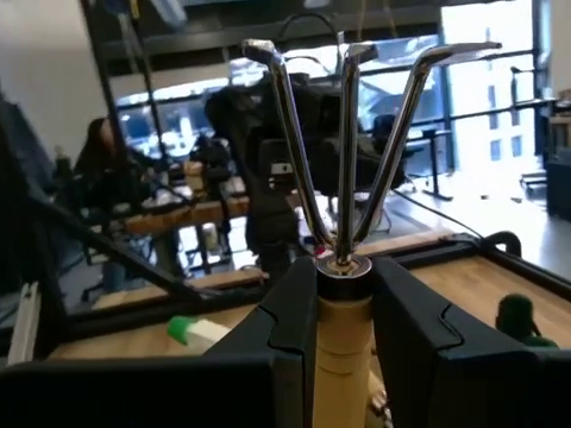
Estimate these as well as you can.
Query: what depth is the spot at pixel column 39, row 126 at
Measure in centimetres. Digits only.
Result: 402.2
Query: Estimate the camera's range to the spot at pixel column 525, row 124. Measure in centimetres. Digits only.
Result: 414.6
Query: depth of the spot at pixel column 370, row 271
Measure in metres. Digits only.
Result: 0.096
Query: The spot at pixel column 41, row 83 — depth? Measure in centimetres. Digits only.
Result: 396.0
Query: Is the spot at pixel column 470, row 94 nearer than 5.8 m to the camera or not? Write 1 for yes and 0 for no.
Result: 1
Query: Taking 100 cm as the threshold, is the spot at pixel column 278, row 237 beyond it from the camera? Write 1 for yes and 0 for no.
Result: 0
